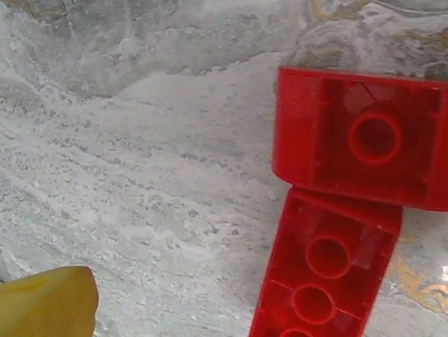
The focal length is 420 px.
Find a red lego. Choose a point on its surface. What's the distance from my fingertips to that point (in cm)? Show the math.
Where the fingertips would meet: pixel (282, 288), depth ≈ 9.3 cm
Red lego: pixel (333, 245), depth ≈ 12.2 cm
Forward = object depth − fingertip depth = 12.2 − 9.3 = 2.9 cm
Right of the fingertips ≈ 1.5 cm
Down from the fingertips ≈ -0.2 cm
Straight-line distance = √(forward² + right² + down²) = √(2.9² + 1.5² + (-0.2)²) = 3.3 cm
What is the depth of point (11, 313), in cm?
6.9
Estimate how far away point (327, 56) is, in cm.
12.8
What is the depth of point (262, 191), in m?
0.144
